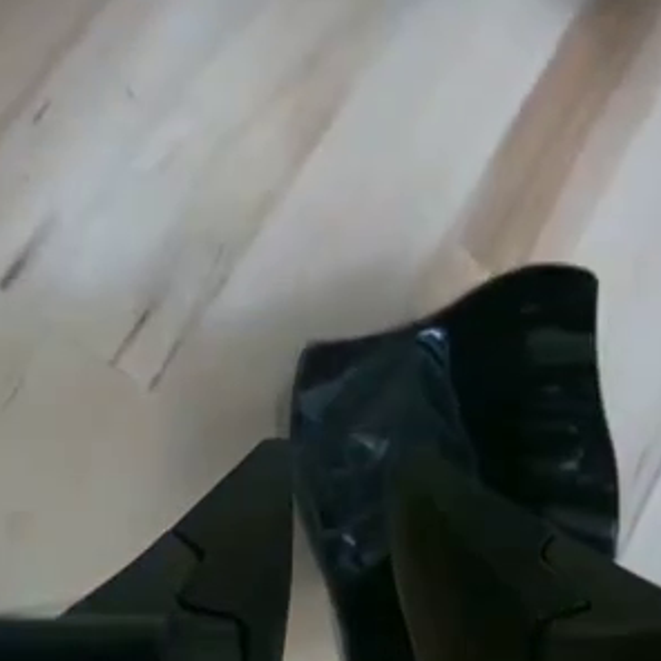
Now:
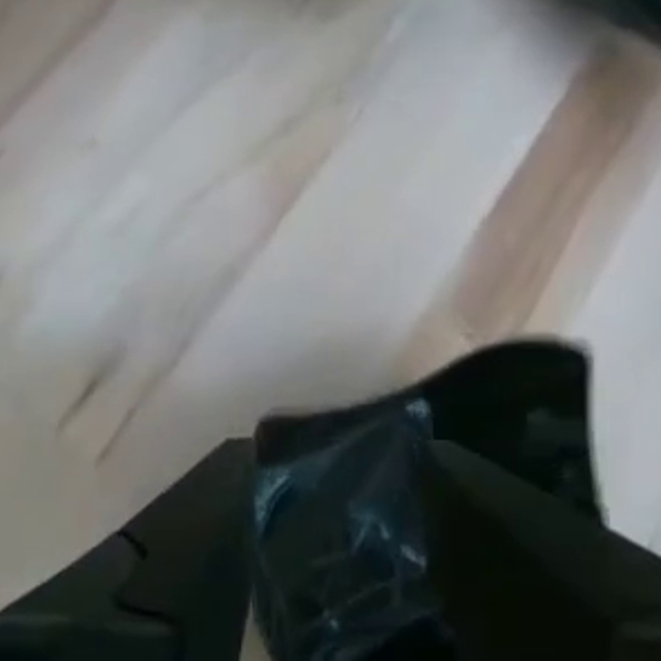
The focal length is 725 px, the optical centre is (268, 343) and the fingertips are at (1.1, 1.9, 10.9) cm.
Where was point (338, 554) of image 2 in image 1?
[351, 469]
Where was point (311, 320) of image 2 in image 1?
[337, 253]
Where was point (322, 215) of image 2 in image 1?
[344, 152]
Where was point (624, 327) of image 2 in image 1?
[626, 246]
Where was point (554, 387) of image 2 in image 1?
[565, 307]
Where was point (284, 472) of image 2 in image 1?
[311, 395]
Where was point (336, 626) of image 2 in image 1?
[349, 540]
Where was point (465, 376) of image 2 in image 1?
[482, 301]
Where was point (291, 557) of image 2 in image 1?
[316, 467]
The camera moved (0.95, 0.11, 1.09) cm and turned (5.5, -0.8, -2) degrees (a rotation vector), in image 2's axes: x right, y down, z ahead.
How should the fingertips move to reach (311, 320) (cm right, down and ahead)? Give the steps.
Same point in image 1: (337, 253)
Lens distortion: small
With the camera's turn undone = (337, 253) rotated by (-5.5, 0.8, 2) degrees = (349, 326)
Shift in x = 349 − 311 = 38 px
Pixels from centre = 349 − 268 = 81 px
Depth = (focal length × move right − pixels from centre × move ahead) ÷ shift = (725 × 0.95 − 81 × 1.09) ÷ 38 = (688.75 − 88.29) ÷ 38 = 600.46 ÷ 38 = 15.8 cm
Right of the camera = (x − centre x) × depth ÷ focal length = (311 − 268) × 15.8 ÷ 725 = 0.9 cm
Down from the camera = (y − centre y) × depth ÷ focal length = (320 − 343) × 15.8 ÷ 725 = -0.5 cm
Offset = (right, down, depth) − fingertips = (0.9, -0.5, 15.8) − (1.1, 1.9, 10.9) = (-0.2, -2.4, 4.9) cm
Is that point where the fingertips would close? no
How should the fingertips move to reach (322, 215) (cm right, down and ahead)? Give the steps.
Same point in image 1: (344, 152)
Lens distortion: small
With the camera's turn undone = (344, 152) rotated by (-5.5, 0.8, 2) degrees = (358, 227)
Shift in x = 358 − 322 = 36 px
Pixels from centre = 358 − 268 = 90 px
Depth = (focal length × move right − pixels from centre × move ahead) ÷ shift = (725 × 0.95 − 90 × 1.09) ÷ 36 = (688.75 − 98.1) ÷ 36 = 590.65 ÷ 36 = 16.4 cm
Right of the camera = (x − centre x) × depth ÷ focal length = (322 − 268) × 16.4 ÷ 725 = 1.2 cm
Down from the camera = (y − centre y) × depth ÷ focal length = (215 − 343) × 16.4 ÷ 725 = -2.9 cm
Offset = (right, down, depth) − fingertips = (1.2, -2.9, 16.4) − (1.1, 1.9, 10.9) = (0.1, -4.8, 5.5) cm
Is that point where the fingertips would close? no
